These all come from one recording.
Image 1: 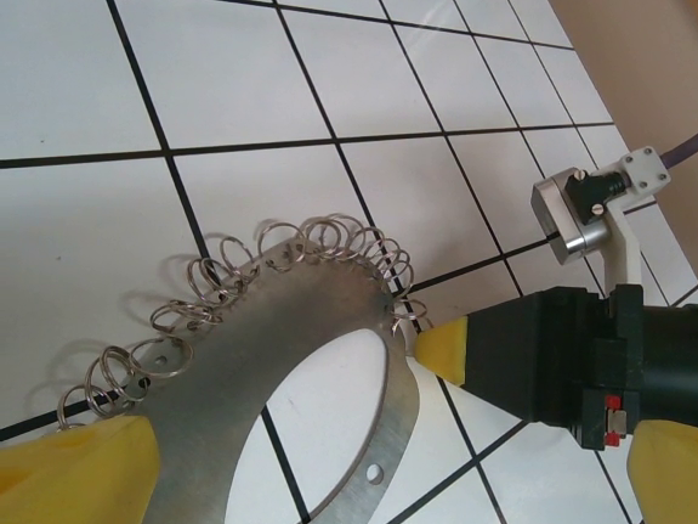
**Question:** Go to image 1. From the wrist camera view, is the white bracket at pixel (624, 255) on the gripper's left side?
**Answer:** no

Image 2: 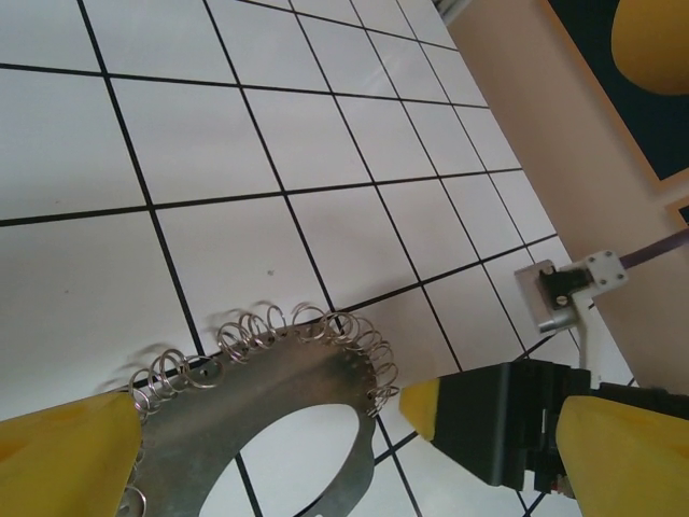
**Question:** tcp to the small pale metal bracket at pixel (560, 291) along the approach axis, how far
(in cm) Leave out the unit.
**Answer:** 13.9

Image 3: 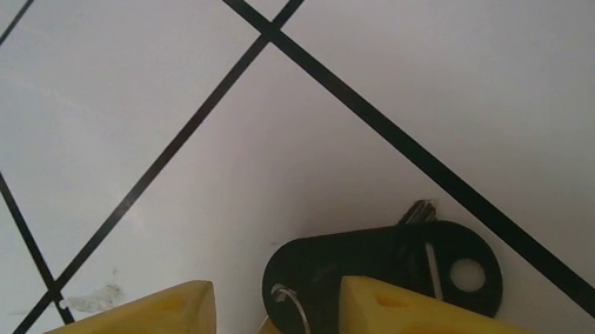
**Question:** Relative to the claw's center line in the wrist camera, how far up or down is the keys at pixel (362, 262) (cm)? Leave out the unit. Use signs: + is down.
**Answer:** -0.5

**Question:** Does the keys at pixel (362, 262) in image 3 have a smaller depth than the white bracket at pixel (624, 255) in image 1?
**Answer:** yes

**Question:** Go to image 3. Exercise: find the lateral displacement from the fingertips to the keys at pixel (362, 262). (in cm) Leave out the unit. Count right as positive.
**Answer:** 1.8

